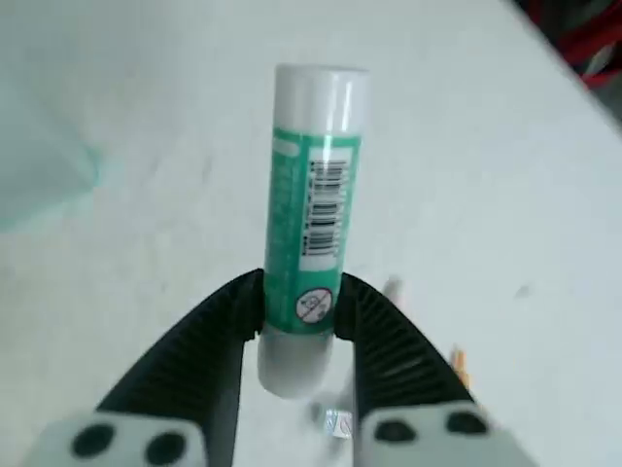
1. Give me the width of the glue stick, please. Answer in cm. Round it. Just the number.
2
